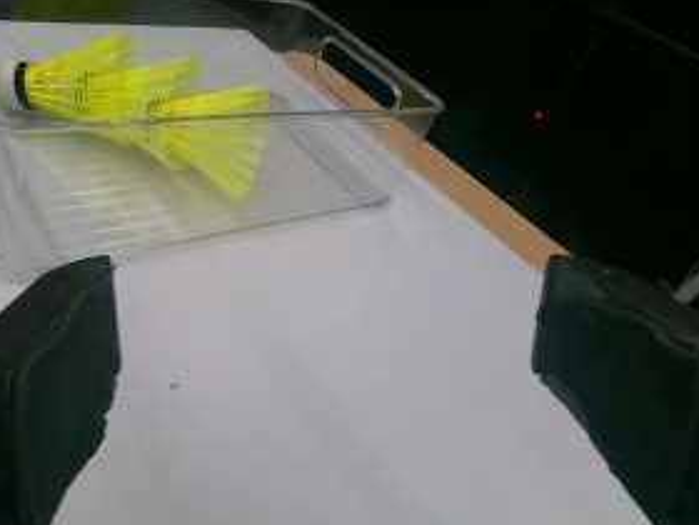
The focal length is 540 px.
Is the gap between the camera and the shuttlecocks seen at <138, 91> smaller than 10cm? no
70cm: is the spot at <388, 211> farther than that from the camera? no
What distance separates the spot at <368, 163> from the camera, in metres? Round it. ~0.33m
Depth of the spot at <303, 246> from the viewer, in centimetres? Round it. ~32cm
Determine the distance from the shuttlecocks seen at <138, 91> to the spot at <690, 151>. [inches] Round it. ~59in
